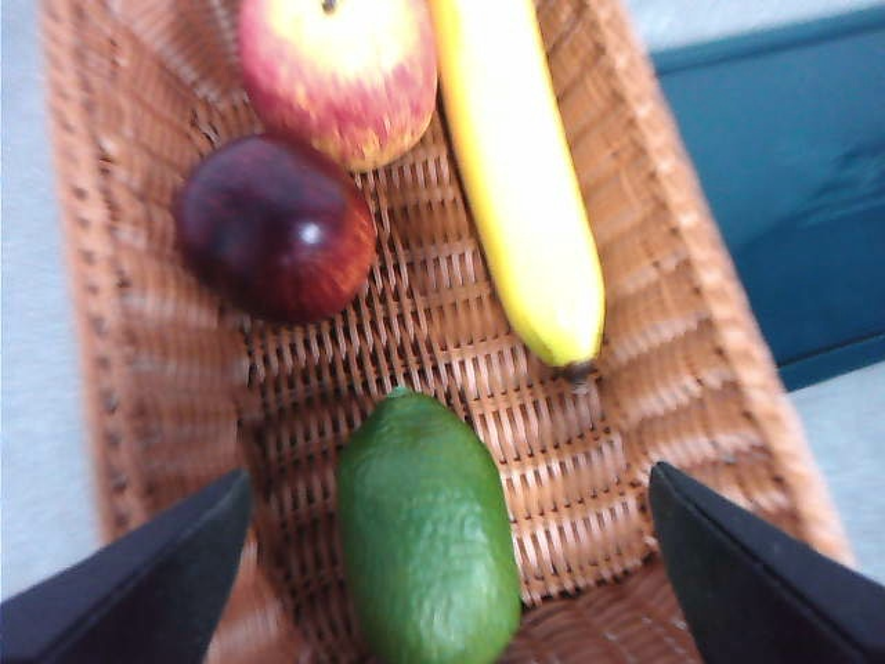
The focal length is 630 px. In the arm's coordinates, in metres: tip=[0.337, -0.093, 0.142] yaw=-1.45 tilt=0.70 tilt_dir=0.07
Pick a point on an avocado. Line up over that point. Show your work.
Avocado: pixel (425, 534)
Where the gripper would land: (447, 506)
Gap right in the picture ≈ -0.007 m
Gap up in the picture ≈ -0.007 m
Picture right, in the arm's axes = (cos(yaw), sin(yaw)) = (cos(-1.45), sin(-1.45)) = (0.121, -0.993)
Picture up, in the arm's axes = (-sin(yaw), cos(yaw)) = (0.993, 0.121)
Move = gap right × picture right + gap up × picture up = -0.007 × (0.121, -0.993) + (-0.007) × (0.993, 0.121) = (-0.008, 0.006) m
Goal = tip + move = (0.337, -0.093) + (-0.008, 0.006) = (0.329, -0.087) m
Distance to move = √((-0.008)² + 0.006²) = 0.010 m
Already lined up (within 0.02 m)? 0.010 < 0.02, so yes
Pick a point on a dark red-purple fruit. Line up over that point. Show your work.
Dark red-purple fruit: pixel (277, 226)
Where the gripper would land: (447, 506)
Gap right in the picture ≈ -0.053 m
Gap up in the picture ≈ 0.081 m
Picture right, in the arm's axes = (cos(yaw), sin(yaw)) = (cos(-1.45), sin(-1.45)) = (0.121, -0.993)
Picture up, in the arm's axes = (-sin(yaw), cos(yaw)) = (0.993, 0.121)
Move = gap right × picture right + gap up × picture up = -0.053 × (0.121, -0.993) + 0.081 × (0.993, 0.121) = (0.074, 0.062) m
Goal = tip + move = (0.337, -0.093) + (0.074, 0.062) = (0.411, -0.031) m
Distance to move = √(0.074² + 0.062²) = 0.097 m
Already lined up (within 0.02 m)? 0.097 ≥ 0.02, so no
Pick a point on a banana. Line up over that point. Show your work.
Banana: pixel (524, 179)
Where the gripper would land: (447, 506)
Gap right in the picture ≈ 0.027 m
Gap up in the picture ≈ 0.113 m
Picture right, in the arm's axes = (cos(yaw), sin(yaw)) = (cos(-1.45), sin(-1.45)) = (0.121, -0.993)
Picture up, in the arm's axes = (-sin(yaw), cos(yaw)) = (0.993, 0.121)
Move = gap right × picture right + gap up × picture up = 0.027 × (0.121, -0.993) + 0.113 × (0.993, 0.121) = (0.115, -0.013) m
Goal = tip + move = (0.337, -0.093) + (0.115, -0.013) = (0.452, -0.106) m
Distance to move = √(0.115² + (-0.013)²) = 0.116 m
Already lined up (within 0.02 m)? 0.116 ≥ 0.02, so no
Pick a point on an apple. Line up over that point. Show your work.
Apple: pixel (338, 68)
Where the gripper would land: (447, 506)
Gap right in the picture ≈ -0.036 m
Gap up in the picture ≈ 0.135 m
Picture right, in the arm's axes = (cos(yaw), sin(yaw)) = (cos(-1.45), sin(-1.45)) = (0.121, -0.993)
Picture up, in the arm's axes = (-sin(yaw), cos(yaw)) = (0.993, 0.121)
Move = gap right × picture right + gap up × picture up = -0.036 × (0.121, -0.993) + 0.135 × (0.993, 0.121) = (0.130, 0.052) m
Goal = tip + move = (0.337, -0.093) + (0.130, 0.052) = (0.467, -0.041) m
Distance to move = √(0.130² + 0.052²) = 0.140 m
Already lined up (within 0.02 m)? 0.140 ≥ 0.02, so no
